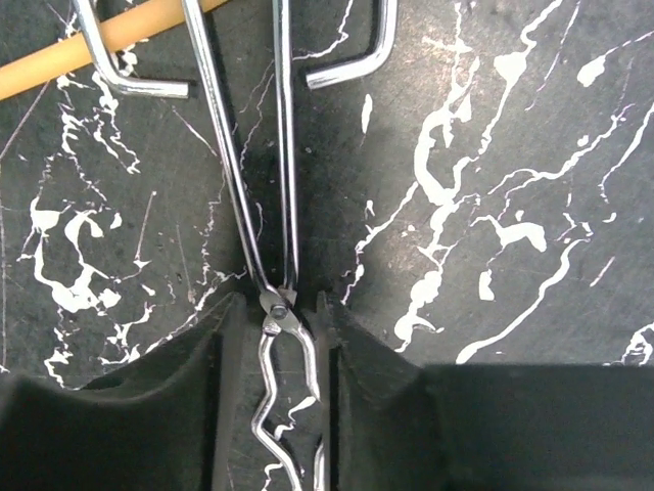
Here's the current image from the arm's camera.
Input: Work out which of the spot at column 393, row 343 and the spot at column 111, row 99 is closer to the camera.
A) the spot at column 393, row 343
B) the spot at column 111, row 99
Output: B)
Input: Can you tell if the spot at column 156, row 54 is closer to the camera than the spot at column 436, row 300?
A) No
B) Yes
Output: B)
Input: whats closer to the camera the spot at column 213, row 345 or the spot at column 215, row 47
A) the spot at column 213, row 345
B) the spot at column 215, row 47
Output: A)
